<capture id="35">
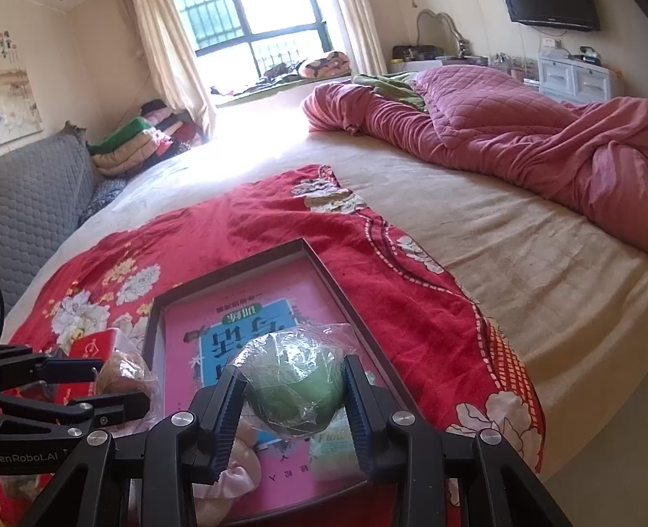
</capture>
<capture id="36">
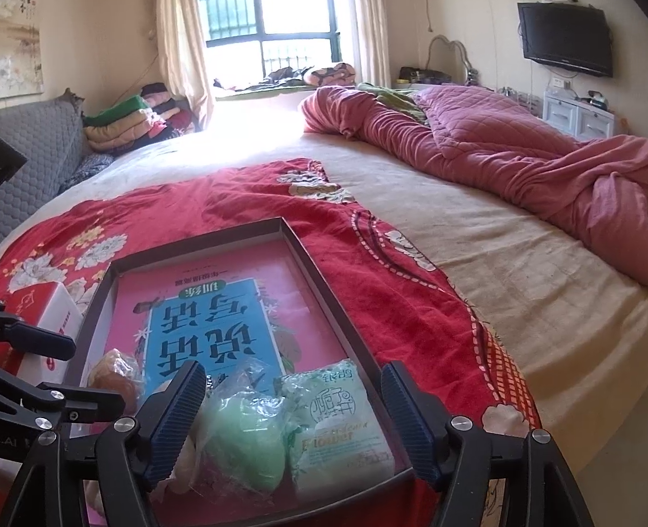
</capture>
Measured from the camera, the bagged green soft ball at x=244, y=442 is 118 mm away.
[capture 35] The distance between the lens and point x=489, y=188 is 477 mm.
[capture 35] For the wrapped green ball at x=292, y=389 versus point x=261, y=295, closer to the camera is the wrapped green ball at x=292, y=389.
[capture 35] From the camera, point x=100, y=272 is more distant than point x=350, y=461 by 391 mm.
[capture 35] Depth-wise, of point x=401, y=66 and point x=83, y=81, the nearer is point x=83, y=81.
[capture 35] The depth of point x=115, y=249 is 609 mm.
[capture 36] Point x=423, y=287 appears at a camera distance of 262 mm.
